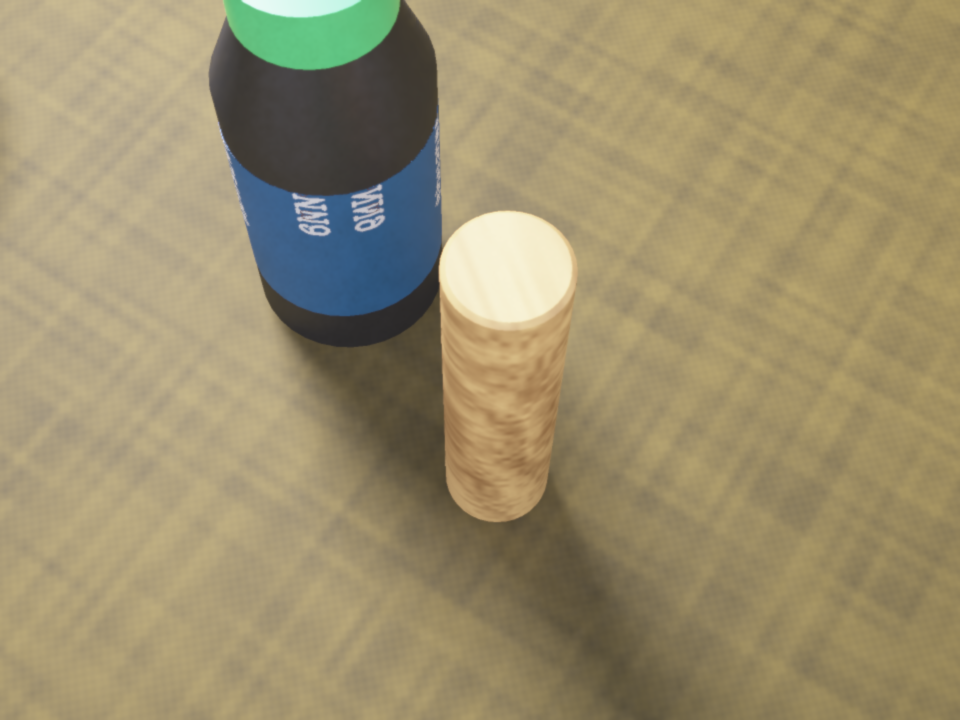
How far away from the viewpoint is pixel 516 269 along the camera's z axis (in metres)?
0.21

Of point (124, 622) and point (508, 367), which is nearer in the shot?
point (508, 367)

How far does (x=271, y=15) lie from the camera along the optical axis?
215 mm

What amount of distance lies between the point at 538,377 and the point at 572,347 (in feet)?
0.26

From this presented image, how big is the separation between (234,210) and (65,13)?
3.01 inches

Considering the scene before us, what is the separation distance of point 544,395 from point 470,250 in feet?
0.11

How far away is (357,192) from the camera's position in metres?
0.25

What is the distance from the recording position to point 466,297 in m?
0.21

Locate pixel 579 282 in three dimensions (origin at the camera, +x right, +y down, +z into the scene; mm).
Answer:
(23, -18, 312)

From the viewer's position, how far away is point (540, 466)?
0.27 meters

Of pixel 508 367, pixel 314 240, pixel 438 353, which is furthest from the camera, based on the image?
pixel 438 353

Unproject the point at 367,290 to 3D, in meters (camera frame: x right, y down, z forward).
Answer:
(-0.024, -0.015, 0.282)

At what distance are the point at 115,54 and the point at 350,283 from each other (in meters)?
0.11

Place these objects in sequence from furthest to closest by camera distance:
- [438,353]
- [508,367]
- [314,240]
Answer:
[438,353] → [314,240] → [508,367]

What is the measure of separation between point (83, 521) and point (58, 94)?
0.373 ft

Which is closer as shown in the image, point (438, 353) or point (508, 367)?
point (508, 367)

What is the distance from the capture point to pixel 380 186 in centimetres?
25.1

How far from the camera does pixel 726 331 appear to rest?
0.31 meters

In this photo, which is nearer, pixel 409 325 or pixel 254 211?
pixel 254 211

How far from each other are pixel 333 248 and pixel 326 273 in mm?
10

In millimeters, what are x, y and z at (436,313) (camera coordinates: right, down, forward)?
(-10, -11, 308)

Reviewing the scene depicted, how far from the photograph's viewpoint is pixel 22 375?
29.9 cm

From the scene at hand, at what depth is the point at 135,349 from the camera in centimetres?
30.3
